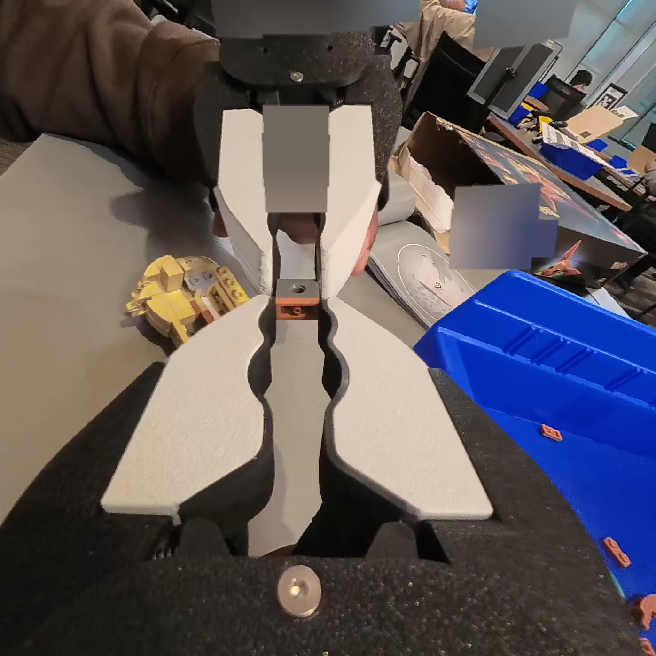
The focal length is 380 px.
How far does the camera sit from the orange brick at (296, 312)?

142 millimetres.

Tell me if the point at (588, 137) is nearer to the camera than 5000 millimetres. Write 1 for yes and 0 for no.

1

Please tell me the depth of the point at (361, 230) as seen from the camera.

155 millimetres.

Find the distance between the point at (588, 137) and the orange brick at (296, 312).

3045 millimetres.

